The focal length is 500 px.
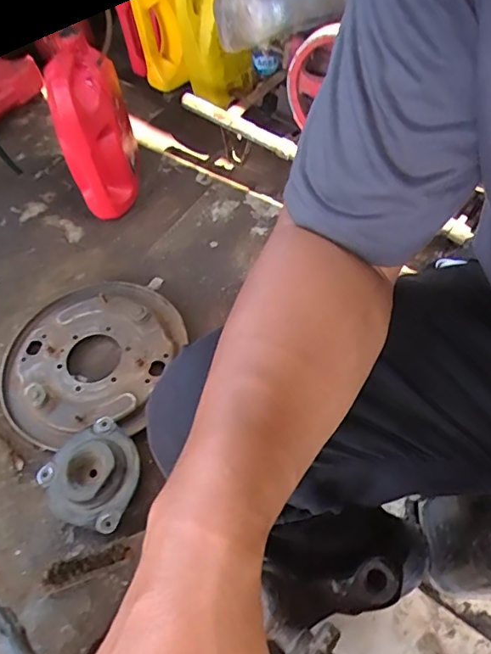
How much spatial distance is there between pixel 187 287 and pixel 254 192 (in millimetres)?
252

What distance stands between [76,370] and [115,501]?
0.243m

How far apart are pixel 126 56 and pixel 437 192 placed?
0.980 metres

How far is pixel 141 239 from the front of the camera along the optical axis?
966 mm

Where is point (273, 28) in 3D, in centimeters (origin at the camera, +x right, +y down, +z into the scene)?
(4.5, -48.3, 81.5)

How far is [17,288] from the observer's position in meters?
0.937

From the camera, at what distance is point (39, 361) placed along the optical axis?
823mm

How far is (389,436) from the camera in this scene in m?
0.337

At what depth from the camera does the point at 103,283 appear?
0.890 m

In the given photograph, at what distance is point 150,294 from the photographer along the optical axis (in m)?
0.877

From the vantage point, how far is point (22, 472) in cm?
74.1

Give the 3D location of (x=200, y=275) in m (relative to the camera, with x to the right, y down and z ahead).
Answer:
(-0.082, -0.094, 0.911)

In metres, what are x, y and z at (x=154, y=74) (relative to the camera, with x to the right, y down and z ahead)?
(-0.194, -0.537, 1.070)

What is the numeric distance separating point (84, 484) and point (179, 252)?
1.502 ft

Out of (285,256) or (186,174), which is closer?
(285,256)

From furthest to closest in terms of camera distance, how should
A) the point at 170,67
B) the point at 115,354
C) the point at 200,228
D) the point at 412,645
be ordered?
the point at 170,67 → the point at 200,228 → the point at 115,354 → the point at 412,645

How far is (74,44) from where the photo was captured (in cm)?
81.0

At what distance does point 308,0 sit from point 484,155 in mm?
675

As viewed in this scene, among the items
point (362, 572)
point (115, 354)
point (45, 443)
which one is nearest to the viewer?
point (362, 572)

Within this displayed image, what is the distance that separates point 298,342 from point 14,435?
2.165ft

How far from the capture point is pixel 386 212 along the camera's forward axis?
0.281m

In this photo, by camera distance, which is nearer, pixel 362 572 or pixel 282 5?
pixel 362 572

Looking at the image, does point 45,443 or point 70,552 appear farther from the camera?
point 45,443
